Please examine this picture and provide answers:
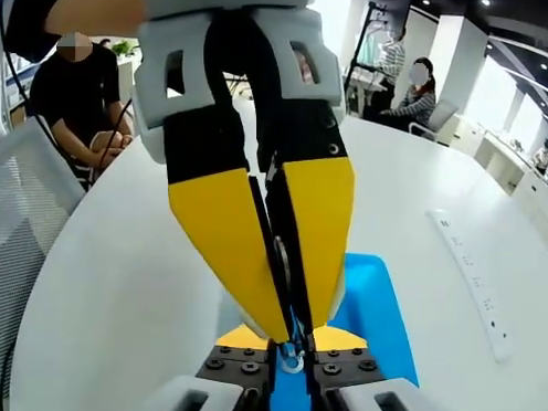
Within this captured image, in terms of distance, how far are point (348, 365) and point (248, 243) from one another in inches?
2.33

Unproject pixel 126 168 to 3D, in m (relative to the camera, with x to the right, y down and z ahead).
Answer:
(-0.249, -0.065, 0.334)

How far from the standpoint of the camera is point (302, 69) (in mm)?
74

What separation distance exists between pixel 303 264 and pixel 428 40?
4903 millimetres

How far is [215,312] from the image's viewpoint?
18.8 cm

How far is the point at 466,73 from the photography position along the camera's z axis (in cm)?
243.6

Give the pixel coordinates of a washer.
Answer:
(293,361)

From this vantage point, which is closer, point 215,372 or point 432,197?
point 215,372

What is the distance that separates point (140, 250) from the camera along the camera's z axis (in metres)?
0.224

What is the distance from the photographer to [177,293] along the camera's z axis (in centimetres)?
19.5

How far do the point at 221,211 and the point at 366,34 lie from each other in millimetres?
1988

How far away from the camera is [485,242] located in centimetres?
31.0

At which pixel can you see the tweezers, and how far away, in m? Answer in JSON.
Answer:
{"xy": [282, 257], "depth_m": 0.063}

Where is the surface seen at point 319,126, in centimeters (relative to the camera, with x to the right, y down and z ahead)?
(1.3, -2.4, 6.7)

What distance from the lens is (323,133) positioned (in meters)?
0.066

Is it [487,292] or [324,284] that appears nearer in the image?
[324,284]

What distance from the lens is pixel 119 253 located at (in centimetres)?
21.5

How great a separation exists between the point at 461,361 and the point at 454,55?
4314 millimetres

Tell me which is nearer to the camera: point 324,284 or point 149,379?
point 324,284
